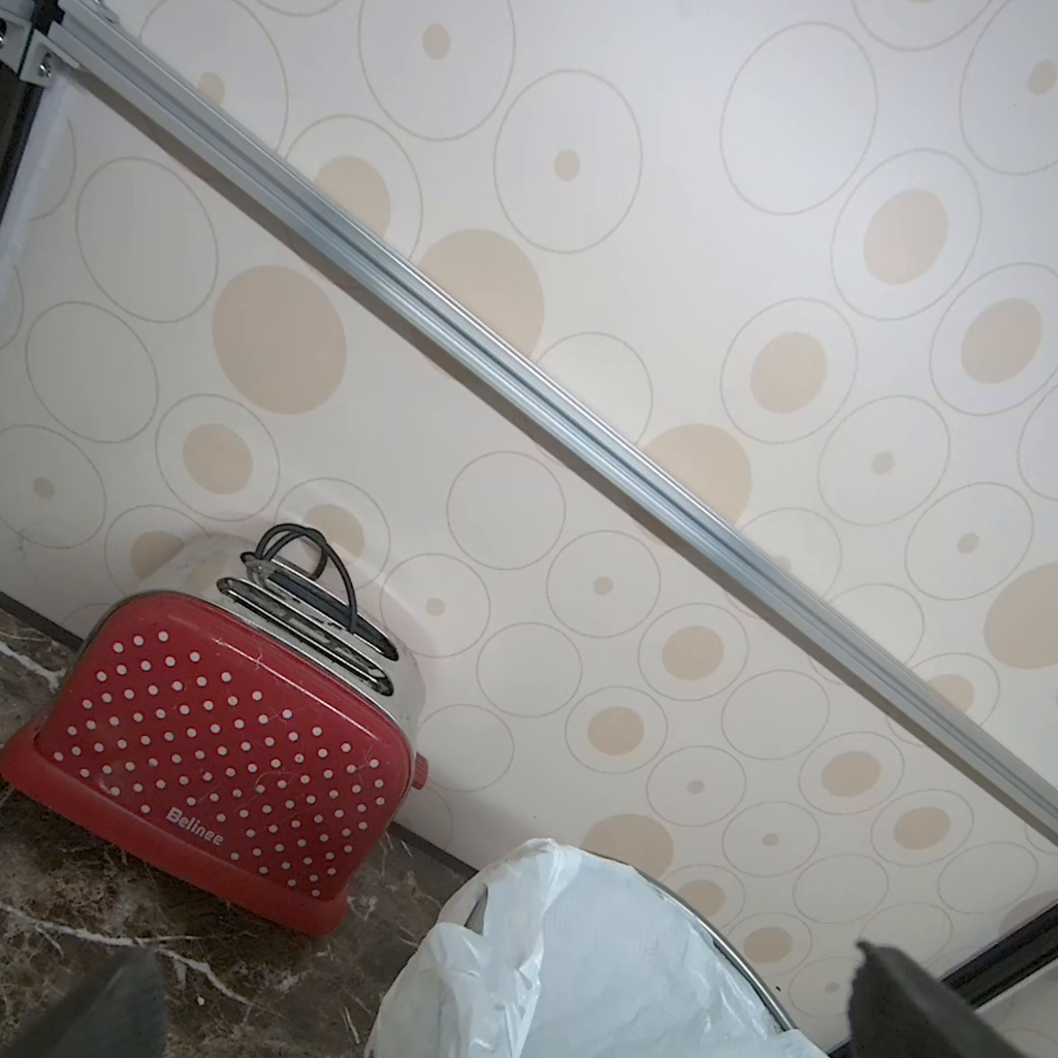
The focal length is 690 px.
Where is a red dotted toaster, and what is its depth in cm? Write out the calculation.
Pixel: (219, 739)
Edges: (101, 620), (400, 801)
Apparent size = √((400 − 101)² + (801 − 620)²) = 350 px
Actual size ≈ 24.1 cm
Depth = focal length × actual size ÷ apparent size = 690 × 24.1 ÷ 350 = 47.5 cm
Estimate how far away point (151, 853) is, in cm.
51.0
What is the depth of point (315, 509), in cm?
61.3
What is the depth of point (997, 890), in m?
0.784
